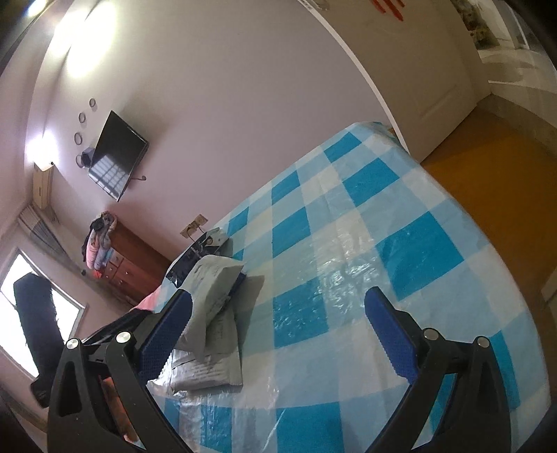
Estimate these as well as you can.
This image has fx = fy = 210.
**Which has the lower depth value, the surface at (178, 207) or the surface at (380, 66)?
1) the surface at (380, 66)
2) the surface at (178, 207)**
1)

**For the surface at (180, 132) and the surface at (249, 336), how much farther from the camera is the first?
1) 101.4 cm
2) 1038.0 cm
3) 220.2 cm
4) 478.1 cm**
1)

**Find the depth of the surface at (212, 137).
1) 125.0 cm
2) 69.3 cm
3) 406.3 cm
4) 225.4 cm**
1)

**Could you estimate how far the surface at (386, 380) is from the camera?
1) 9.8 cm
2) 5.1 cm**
1)

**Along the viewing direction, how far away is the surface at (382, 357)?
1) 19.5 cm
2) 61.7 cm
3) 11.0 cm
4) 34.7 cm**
3)

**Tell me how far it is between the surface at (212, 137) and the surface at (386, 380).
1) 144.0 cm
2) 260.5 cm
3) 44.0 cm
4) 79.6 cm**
1)

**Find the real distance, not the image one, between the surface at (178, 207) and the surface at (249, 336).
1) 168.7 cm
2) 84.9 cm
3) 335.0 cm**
1)

